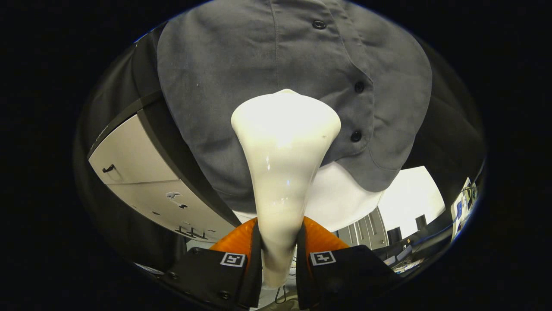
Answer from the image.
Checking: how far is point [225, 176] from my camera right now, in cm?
approximately 18.2 cm
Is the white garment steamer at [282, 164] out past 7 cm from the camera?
yes
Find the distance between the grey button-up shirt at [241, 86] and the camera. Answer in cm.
approximately 12.6 cm
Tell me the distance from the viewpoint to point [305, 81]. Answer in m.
approximately 0.127 m
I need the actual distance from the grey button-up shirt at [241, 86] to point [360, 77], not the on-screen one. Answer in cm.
approximately 14.1 cm
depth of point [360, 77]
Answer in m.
approximately 0.120 m
